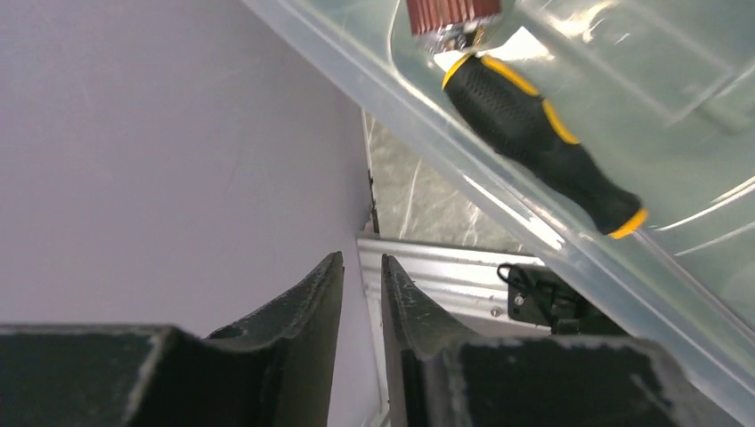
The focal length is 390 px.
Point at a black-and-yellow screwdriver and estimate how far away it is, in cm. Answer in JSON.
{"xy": [509, 116], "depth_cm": 15.8}
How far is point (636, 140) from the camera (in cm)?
16.0
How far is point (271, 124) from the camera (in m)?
0.372
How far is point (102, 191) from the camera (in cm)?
24.5
